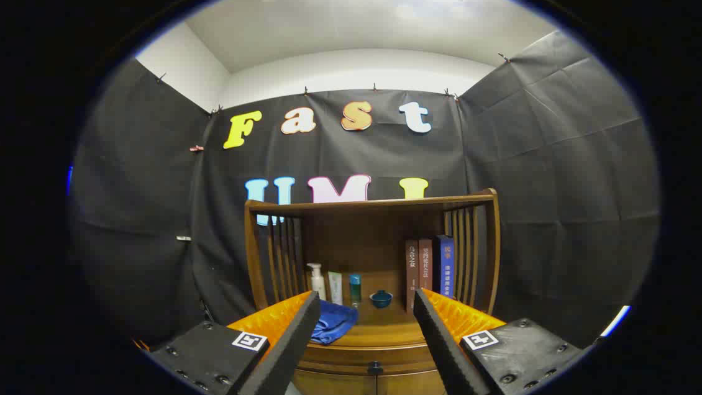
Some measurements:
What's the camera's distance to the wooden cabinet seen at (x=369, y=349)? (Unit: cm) 31.6
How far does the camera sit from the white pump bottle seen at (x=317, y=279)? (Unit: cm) 61.2
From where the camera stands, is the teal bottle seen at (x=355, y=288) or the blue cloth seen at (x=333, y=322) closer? blue cloth
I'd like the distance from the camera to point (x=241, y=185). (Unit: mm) 1080
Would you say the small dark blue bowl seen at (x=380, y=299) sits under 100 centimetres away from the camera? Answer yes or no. Yes.
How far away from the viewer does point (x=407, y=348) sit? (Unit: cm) 30.8
